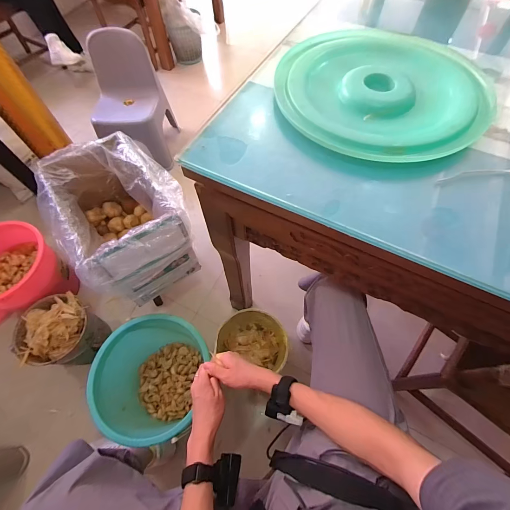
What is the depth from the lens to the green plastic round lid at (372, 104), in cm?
49.7
